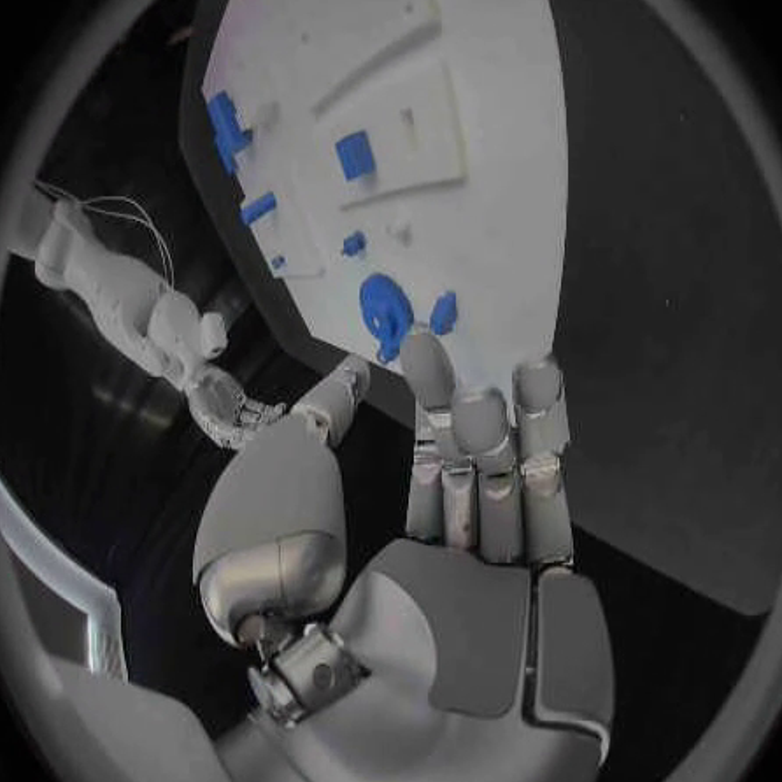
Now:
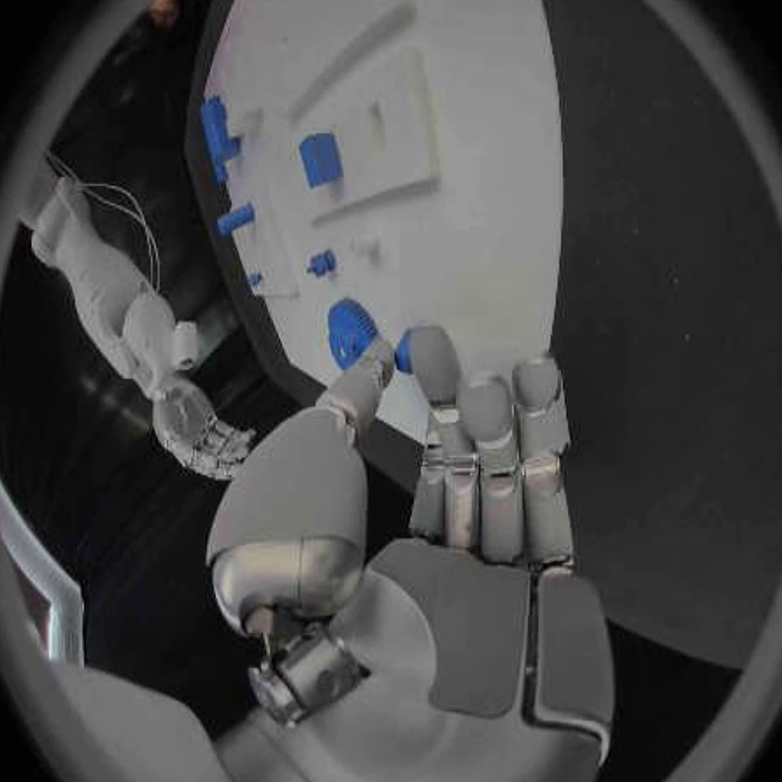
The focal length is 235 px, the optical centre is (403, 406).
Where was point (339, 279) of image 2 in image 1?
[370, 257]
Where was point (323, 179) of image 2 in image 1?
[358, 174]
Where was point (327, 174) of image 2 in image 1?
[362, 170]
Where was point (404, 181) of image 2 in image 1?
[436, 178]
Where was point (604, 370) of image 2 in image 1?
[605, 330]
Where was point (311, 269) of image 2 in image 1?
[340, 249]
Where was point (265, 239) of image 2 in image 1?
[287, 225]
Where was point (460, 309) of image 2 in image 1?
[485, 282]
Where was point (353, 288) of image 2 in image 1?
[385, 265]
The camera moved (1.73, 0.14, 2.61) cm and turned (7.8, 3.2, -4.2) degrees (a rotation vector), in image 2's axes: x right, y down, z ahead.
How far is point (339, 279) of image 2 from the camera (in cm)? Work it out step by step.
Match in image 1: (370, 257)
Lens distortion: too large to triangulate
Depth ≈ 17.0 cm
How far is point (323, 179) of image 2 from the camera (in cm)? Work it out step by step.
Match in image 1: (358, 174)
Lens distortion: too large to triangulate
Depth ≈ 9.7 cm
